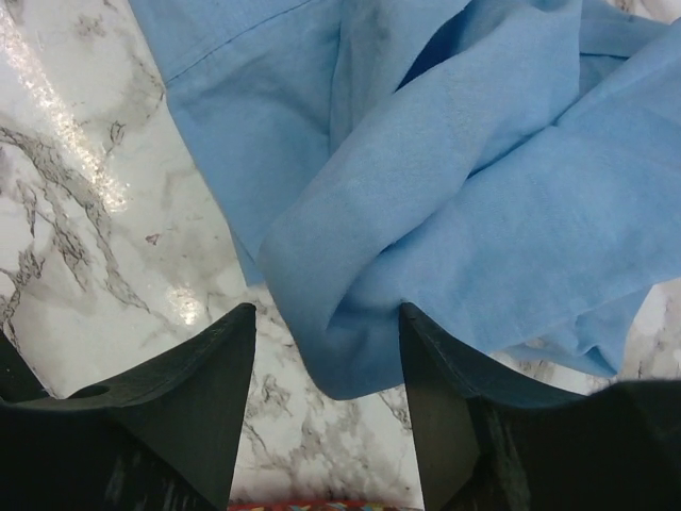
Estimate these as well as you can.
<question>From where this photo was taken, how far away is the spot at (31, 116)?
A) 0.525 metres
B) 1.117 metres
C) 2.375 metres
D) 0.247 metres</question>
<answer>D</answer>
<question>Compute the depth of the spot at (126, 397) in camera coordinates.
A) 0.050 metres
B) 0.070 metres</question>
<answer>B</answer>
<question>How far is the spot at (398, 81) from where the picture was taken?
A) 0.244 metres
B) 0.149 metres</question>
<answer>B</answer>
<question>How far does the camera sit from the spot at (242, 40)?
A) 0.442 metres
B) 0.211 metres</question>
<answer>B</answer>
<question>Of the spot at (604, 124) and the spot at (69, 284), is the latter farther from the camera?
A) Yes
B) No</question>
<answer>A</answer>
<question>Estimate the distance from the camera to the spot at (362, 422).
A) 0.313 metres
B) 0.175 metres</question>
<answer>A</answer>
